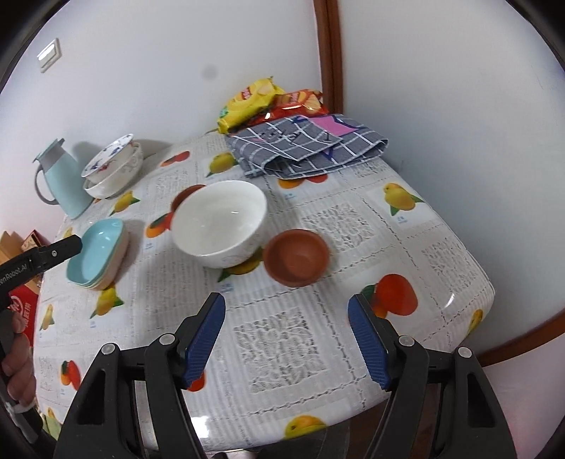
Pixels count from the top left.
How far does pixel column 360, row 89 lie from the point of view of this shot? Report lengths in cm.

48.4

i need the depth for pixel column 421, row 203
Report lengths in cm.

29.1

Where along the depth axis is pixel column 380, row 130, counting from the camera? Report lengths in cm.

49.6

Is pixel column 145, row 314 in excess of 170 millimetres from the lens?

Yes.

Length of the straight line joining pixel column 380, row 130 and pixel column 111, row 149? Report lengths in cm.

76.9

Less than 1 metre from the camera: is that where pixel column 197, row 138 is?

Yes.

